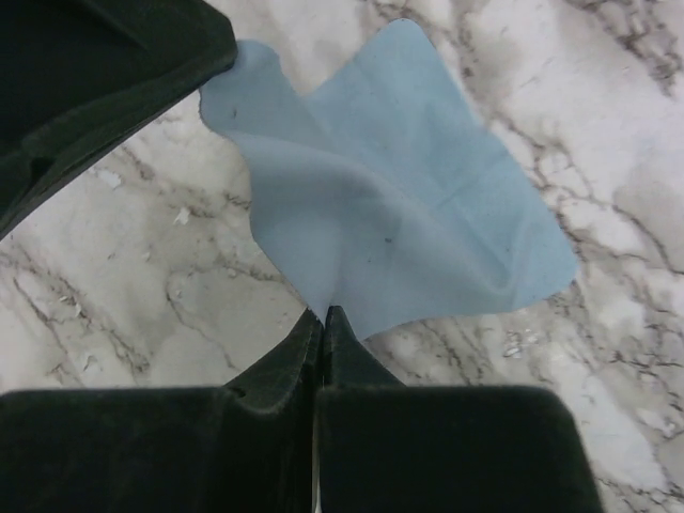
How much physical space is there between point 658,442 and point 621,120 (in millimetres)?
136

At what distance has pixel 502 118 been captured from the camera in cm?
17.1

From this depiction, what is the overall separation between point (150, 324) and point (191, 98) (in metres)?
0.110

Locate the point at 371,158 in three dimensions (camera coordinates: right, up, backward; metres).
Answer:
(0.011, 0.043, -0.177)

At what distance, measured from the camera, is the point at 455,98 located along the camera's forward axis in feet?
0.564

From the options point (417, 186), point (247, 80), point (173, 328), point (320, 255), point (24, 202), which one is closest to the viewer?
point (24, 202)

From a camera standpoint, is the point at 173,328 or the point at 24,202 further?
the point at 173,328

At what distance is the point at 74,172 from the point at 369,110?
125mm

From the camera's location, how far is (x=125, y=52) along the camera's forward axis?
0.077 metres

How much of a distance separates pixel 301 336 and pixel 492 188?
0.109 metres

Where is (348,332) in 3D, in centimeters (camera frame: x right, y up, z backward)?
(0.1, -2.0, -11.2)

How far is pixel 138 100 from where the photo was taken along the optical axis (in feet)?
0.243

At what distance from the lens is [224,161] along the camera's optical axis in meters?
0.191

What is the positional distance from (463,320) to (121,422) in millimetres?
167

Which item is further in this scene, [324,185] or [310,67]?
[310,67]

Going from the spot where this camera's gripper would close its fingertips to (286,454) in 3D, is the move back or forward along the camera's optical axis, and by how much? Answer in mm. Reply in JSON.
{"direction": "back", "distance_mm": 96}

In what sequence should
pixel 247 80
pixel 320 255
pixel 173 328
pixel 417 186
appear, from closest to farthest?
pixel 247 80
pixel 320 255
pixel 417 186
pixel 173 328

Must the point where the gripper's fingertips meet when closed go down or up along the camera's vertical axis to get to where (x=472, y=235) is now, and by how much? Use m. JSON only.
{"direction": "up", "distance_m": 0.029}

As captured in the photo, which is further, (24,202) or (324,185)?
(324,185)

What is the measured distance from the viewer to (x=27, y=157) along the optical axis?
49 millimetres

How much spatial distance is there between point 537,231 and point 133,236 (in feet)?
0.607

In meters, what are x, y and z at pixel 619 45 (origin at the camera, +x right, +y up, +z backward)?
(0.107, 0.083, -0.161)

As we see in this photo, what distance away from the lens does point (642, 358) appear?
0.173 m

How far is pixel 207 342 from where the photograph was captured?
7.98 inches

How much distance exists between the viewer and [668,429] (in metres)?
0.175

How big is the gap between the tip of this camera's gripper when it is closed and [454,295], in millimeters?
57

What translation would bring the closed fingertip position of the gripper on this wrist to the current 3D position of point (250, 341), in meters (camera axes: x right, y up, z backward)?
(-0.039, -0.019, -0.050)
